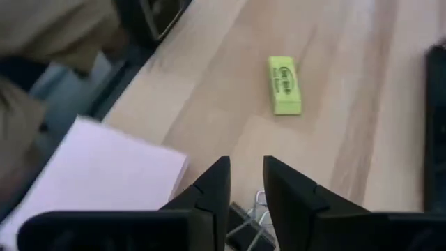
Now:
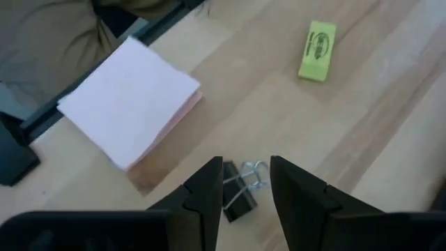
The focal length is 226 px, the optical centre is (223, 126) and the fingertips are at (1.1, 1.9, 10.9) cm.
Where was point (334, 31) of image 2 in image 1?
[291, 63]
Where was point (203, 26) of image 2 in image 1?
[159, 83]
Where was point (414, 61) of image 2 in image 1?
[362, 75]
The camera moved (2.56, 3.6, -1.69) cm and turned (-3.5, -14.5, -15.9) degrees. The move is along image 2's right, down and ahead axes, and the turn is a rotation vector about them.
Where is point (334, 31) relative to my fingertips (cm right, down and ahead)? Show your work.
Match in image 1: (291, 63)
Lens distortion: small
With the camera's turn undone = (291, 63) rotated by (3.5, 14.5, 15.9) degrees = (381, 72)
Disparity in x = 381 − 334 = 47 px
Pixels from centre = 381 − 223 = 158 px
Depth = (focal length × move right − pixels from centre × move ahead) ÷ disparity = (226 × 2.56 − 158 × (-1.69)) ÷ 47 = (578.56 − (-267.02)) ÷ 47 = 845.58 ÷ 47 = 18.0 cm
Right of the camera = (x − centre x) × depth ÷ focal length = (334 − 223) × 18.0 ÷ 226 = 8.8 cm
Down from the camera = (y − centre y) × depth ÷ focal length = (31 − 126) × 18.0 ÷ 226 = -7.6 cm
From the fingertips = (right, down, depth) − fingertips = (8.8, -7.6, 18.0) − (1.1, 1.9, 10.9) = (7.7, -9.5, 7.1) cm
Is that point where the fingertips would close? no
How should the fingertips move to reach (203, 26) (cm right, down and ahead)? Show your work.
Match in image 1: (159, 83)
Lens distortion: small
With the camera's turn undone = (159, 83) rotated by (3.5, 14.5, 15.9) degrees = (232, 62)
Disparity in y = 62 − 26 = 36 px
Pixels from centre = 62 − 126 = -64 px
Depth = (focal length × move down − pixels from centre × move ahead) ÷ disparity = (226 × 3.6 − (-64) × (-1.69)) ÷ 36 = (813.6 − 108.16) ÷ 36 = 705.44 ÷ 36 = 19.6 cm
Right of the camera = (x − centre x) × depth ÷ focal length = (203 − 223) × 19.6 ÷ 226 = -1.7 cm
Down from the camera = (y − centre y) × depth ÷ focal length = (26 − 126) × 19.6 ÷ 226 = -8.7 cm
From the fingertips = (right, down, depth) − fingertips = (-1.7, -8.7, 19.6) − (1.1, 1.9, 10.9) = (-2.8, -10.6, 8.7) cm
Is that point where the fingertips would close? no
